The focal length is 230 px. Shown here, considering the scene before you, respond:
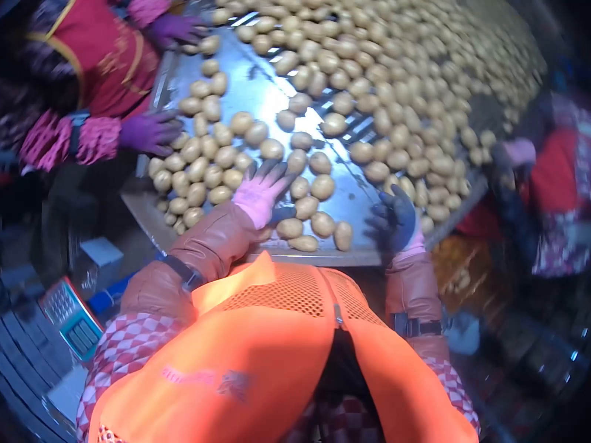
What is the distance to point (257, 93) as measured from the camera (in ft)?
1.641

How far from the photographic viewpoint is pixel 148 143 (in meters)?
0.429

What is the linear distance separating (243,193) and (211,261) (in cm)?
17.0

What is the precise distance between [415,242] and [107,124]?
69.0 centimetres

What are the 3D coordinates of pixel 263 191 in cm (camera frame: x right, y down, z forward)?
(-6.6, -6.4, 47.2)

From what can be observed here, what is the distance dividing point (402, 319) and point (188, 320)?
13.50 inches

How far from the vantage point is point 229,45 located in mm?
468

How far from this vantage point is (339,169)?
0.538m

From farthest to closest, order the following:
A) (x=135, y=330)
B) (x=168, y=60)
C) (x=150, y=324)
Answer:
(x=168, y=60) → (x=150, y=324) → (x=135, y=330)

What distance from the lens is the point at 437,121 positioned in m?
0.477

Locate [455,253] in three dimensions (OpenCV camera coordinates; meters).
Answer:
(0.737, 0.152, 0.845)

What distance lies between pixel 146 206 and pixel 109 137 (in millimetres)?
396

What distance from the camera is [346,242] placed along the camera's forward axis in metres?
0.536

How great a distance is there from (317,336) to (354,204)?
40.4 centimetres

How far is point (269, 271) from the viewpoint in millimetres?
331

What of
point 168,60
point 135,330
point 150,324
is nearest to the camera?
point 135,330

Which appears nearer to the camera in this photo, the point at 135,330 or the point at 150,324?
the point at 135,330

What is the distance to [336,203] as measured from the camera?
0.553 meters

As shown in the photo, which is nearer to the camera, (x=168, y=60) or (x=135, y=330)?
(x=135, y=330)

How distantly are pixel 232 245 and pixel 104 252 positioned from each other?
1.423 m

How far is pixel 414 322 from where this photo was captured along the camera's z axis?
1.122ft

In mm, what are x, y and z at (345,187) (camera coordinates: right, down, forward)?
(122, -83, 546)
